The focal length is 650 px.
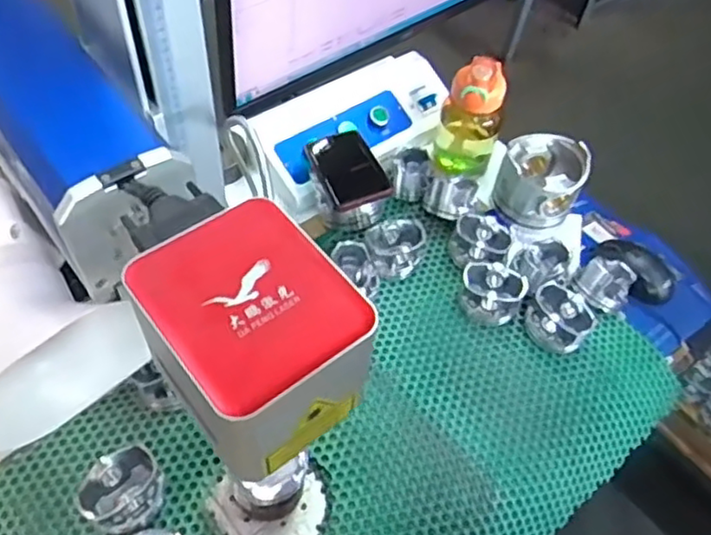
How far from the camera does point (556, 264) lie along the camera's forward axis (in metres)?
0.842

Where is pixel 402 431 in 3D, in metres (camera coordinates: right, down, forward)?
(0.051, 0.178, 0.712)

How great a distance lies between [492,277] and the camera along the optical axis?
808mm

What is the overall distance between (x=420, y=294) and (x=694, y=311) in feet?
1.262

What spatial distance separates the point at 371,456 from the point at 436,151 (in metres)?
0.513

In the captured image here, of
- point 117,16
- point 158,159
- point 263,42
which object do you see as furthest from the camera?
point 263,42

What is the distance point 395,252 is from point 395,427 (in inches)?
8.69

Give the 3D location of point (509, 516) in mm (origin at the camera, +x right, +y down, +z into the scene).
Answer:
(160, 258, 680)

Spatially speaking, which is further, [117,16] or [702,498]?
[702,498]

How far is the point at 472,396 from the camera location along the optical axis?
2.465 ft

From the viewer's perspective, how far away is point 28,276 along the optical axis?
0.518 m

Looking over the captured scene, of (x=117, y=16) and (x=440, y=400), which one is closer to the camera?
(x=117, y=16)

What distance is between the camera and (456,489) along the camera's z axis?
2.231 ft

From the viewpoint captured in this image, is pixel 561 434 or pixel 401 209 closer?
pixel 561 434

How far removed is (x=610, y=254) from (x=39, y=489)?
0.739m

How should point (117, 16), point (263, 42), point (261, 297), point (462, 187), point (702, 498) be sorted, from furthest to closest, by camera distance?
1. point (702, 498)
2. point (462, 187)
3. point (263, 42)
4. point (117, 16)
5. point (261, 297)

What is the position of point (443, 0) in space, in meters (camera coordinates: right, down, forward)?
(0.109, -0.329, 0.802)

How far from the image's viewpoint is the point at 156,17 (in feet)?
1.760

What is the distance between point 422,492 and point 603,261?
0.393m

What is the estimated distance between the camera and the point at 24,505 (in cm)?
64.0

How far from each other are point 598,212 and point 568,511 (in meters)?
0.463

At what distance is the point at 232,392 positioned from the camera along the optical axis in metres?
0.327

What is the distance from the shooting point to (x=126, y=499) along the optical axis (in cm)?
61.7
